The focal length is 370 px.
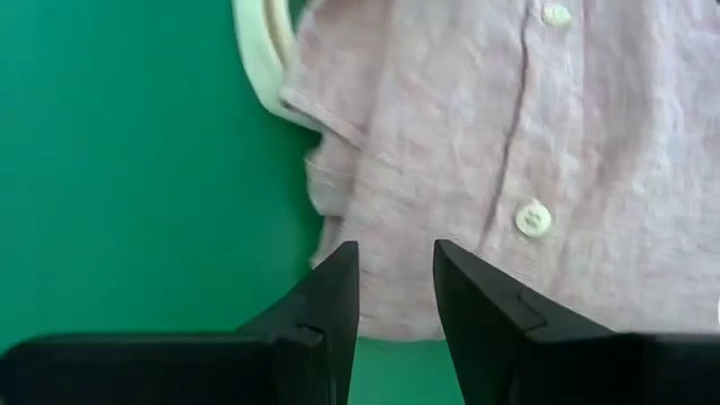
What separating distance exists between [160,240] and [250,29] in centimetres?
10.5

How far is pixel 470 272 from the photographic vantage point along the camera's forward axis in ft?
0.275

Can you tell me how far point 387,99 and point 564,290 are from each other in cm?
11.3

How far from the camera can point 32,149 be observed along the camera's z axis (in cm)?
14.7

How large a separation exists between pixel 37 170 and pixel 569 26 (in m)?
0.250

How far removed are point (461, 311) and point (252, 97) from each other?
148 mm

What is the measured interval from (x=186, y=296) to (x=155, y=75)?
10.4cm

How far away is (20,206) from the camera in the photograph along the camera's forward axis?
0.140 meters

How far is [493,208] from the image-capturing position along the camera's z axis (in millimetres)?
162

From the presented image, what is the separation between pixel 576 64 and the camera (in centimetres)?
18.1

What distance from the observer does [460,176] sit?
0.531ft

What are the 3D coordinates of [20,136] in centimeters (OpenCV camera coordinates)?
(-13.7, -2.7, 14.7)

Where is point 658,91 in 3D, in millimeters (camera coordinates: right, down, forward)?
(146, -55, 178)

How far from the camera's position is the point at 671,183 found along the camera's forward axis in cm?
17.1

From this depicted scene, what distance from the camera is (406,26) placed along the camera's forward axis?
174 millimetres

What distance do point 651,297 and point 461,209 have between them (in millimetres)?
95

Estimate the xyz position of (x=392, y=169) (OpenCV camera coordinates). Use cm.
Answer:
(1.4, -1.5, 15.8)

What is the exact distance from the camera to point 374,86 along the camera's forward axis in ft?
0.551
